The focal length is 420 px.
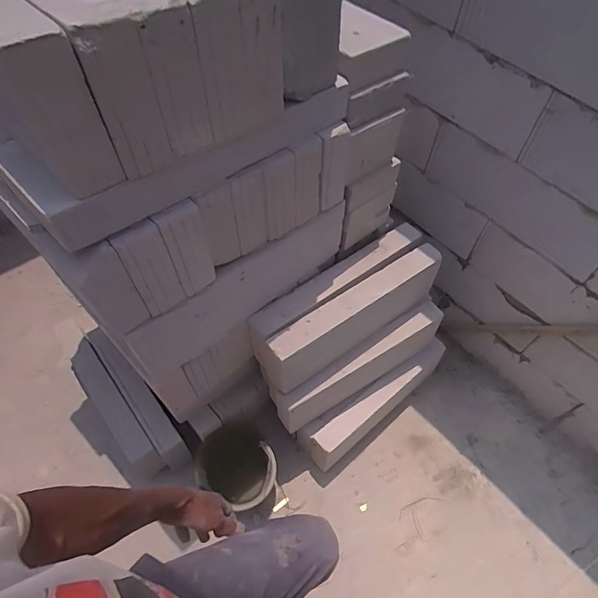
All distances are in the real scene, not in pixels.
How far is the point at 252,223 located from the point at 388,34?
0.499m

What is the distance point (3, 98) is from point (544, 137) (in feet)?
4.023

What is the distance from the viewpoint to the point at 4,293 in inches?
68.78

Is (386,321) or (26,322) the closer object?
(386,321)

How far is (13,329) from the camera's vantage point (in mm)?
1666

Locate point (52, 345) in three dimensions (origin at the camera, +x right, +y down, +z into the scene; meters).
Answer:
(-0.889, 0.176, 1.625)

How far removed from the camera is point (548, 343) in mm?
1292

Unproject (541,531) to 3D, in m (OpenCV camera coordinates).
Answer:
(0.802, 0.770, 1.275)

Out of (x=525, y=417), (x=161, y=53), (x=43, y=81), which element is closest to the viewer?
(x=161, y=53)

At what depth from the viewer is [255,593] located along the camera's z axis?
58.7 centimetres

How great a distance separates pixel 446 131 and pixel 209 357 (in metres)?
0.896

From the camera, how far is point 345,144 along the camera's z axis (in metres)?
0.909

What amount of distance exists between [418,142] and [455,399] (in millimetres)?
926

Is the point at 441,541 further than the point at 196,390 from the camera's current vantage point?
Yes

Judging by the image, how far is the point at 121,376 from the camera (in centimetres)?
146.3

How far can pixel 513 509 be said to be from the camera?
4.337 ft

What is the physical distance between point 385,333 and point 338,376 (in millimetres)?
227

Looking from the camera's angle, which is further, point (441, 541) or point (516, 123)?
point (441, 541)

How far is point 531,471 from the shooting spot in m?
1.382

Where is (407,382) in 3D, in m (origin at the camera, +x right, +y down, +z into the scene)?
(0.367, 0.281, 1.362)

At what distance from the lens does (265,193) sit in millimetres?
858

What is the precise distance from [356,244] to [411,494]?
33.34 inches

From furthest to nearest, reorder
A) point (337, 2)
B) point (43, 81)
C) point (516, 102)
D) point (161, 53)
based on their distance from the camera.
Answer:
1. point (516, 102)
2. point (43, 81)
3. point (337, 2)
4. point (161, 53)
